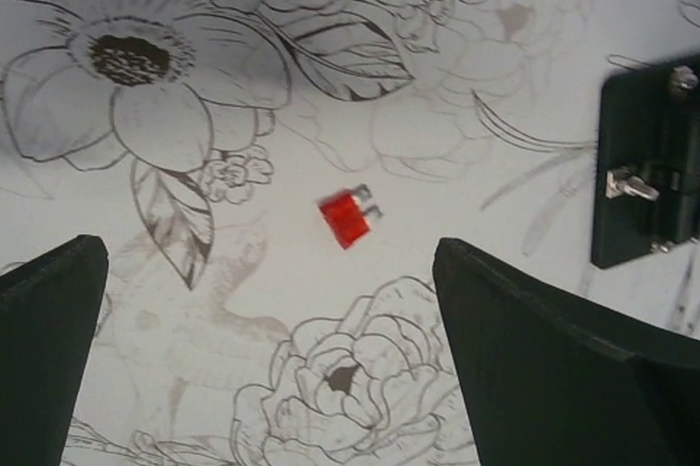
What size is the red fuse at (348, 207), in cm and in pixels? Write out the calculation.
Actual size ≈ 1.8 cm
Opposite edges: (341, 192), (362, 235)
Size in pixels = √((362 − 341)² + (235 − 192)²) = 48 px
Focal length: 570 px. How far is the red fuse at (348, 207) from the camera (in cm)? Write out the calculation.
Depth = focal length × actual size / size in pixels = 570 × 1.8 / 48 = 21.4 cm
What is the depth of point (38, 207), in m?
0.180
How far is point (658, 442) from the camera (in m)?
0.061
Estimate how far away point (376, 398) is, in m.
0.247
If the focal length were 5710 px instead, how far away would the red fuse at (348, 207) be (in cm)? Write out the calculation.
Depth = focal length × actual size / size in pixels = 5710 × 1.8 / 48 = 214.1 cm
